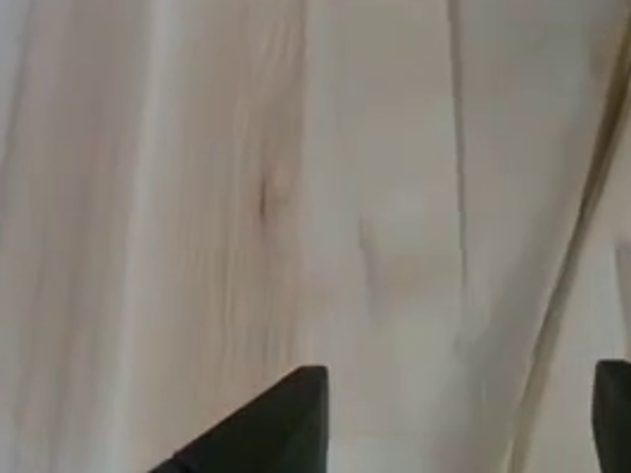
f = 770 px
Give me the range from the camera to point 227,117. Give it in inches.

Depth: 9.1 inches.

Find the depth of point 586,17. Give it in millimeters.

That's 254 millimeters.

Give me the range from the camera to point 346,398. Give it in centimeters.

Estimated at 20.0 centimeters.

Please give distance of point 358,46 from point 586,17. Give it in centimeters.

About 7.9 centimeters.

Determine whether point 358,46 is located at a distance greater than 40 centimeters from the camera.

nope

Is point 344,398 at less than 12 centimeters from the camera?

nope

